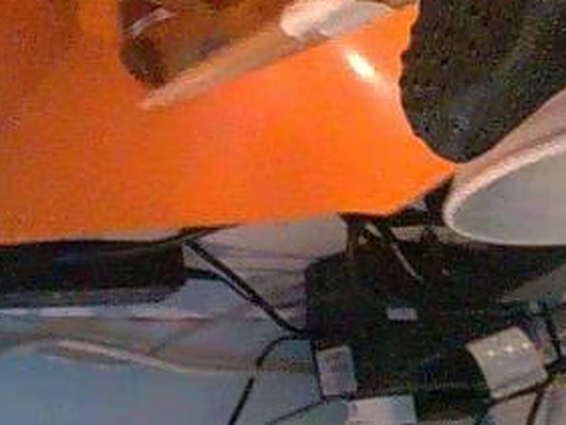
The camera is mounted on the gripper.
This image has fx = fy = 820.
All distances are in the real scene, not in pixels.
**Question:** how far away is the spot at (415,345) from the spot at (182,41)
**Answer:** ~40.1 cm

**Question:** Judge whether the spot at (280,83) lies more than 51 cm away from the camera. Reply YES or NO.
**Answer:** NO

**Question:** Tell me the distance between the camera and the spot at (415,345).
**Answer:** I'd say 59.5 cm.

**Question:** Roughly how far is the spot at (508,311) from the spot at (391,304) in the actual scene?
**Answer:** Around 8.4 cm.

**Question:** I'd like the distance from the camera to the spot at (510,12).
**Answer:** The camera is 7.5 cm from the spot at (510,12).

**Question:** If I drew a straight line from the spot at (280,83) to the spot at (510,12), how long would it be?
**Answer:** Around 21.2 cm, point to point.

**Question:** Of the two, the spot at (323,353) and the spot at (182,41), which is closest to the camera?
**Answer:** Pretty sure it's the spot at (182,41).

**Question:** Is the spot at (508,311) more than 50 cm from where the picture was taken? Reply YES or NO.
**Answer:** YES

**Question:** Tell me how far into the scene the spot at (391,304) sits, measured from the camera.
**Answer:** About 59.0 cm from the camera.

